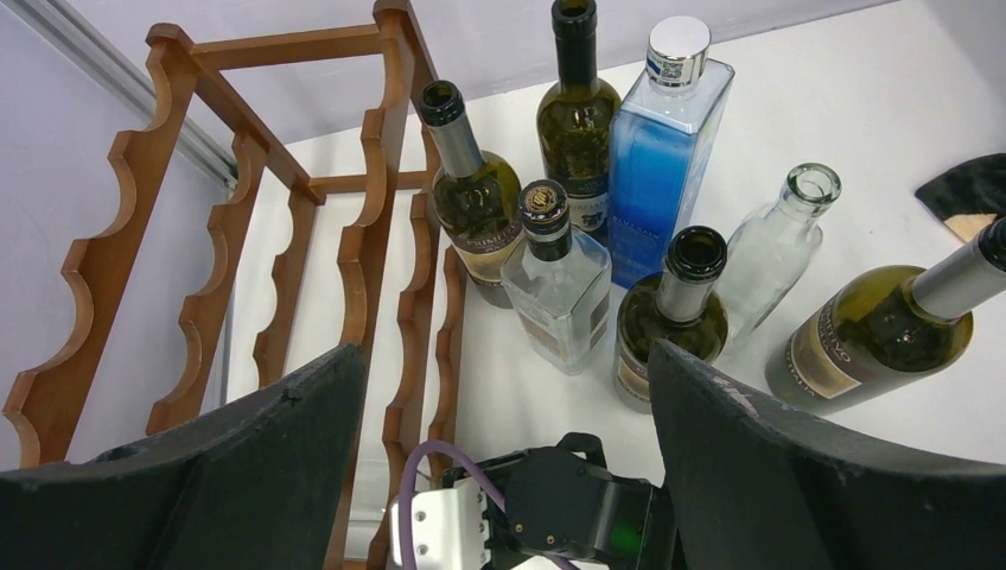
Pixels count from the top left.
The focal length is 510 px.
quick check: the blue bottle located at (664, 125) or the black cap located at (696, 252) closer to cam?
The black cap is closer to the camera.
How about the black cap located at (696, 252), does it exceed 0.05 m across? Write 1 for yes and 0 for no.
0
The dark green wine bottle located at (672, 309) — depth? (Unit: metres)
It's 0.302 m away.
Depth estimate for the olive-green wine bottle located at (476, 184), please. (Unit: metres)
It's 0.391 m away.
